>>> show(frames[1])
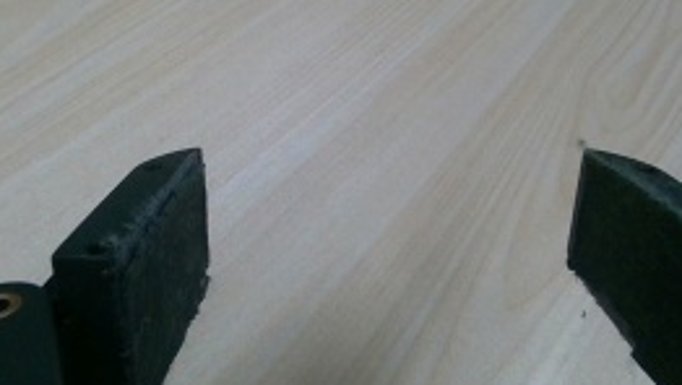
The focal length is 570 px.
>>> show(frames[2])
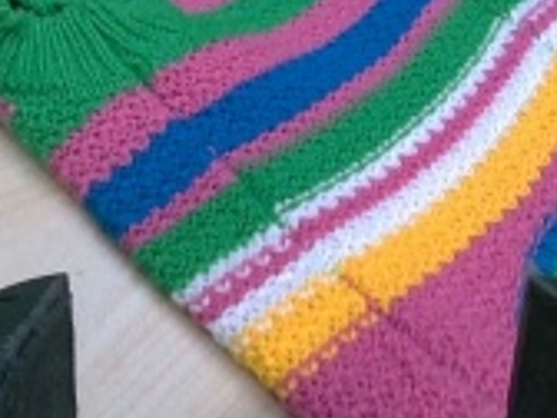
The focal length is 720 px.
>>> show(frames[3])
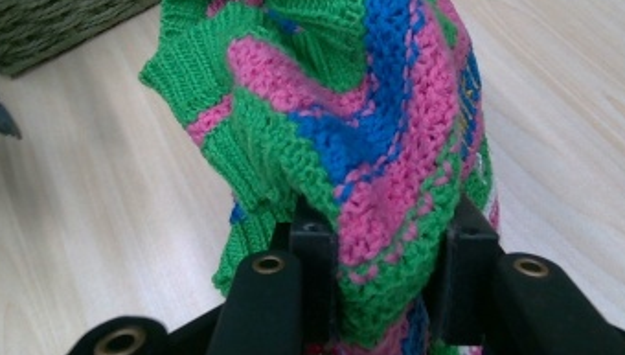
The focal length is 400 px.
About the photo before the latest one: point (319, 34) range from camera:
0.21 m
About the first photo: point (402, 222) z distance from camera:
0.16 m
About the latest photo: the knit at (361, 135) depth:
0.08 m
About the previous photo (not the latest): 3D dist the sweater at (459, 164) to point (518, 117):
0.03 m
